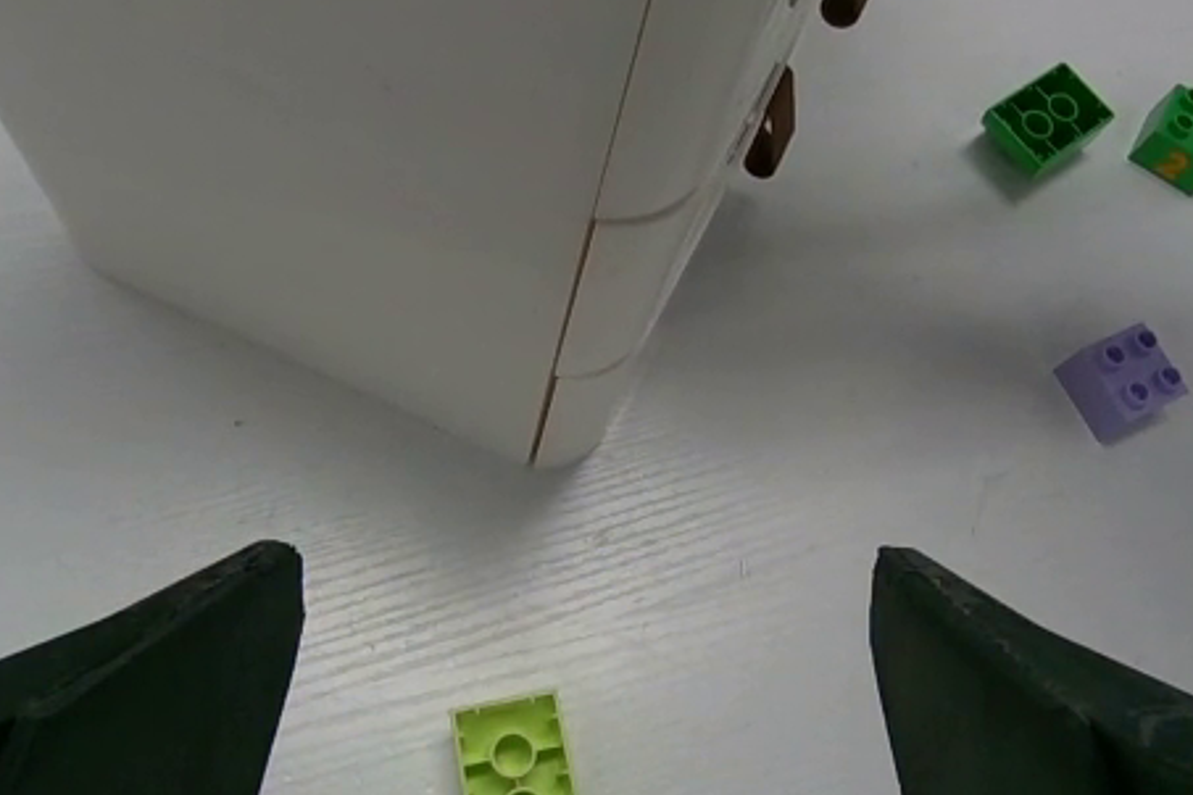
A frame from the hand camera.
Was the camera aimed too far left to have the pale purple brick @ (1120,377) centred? yes
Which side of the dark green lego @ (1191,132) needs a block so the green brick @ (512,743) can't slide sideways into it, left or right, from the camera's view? left
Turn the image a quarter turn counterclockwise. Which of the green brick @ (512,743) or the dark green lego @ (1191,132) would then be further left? the dark green lego
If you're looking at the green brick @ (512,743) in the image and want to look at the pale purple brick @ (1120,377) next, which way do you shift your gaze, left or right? right
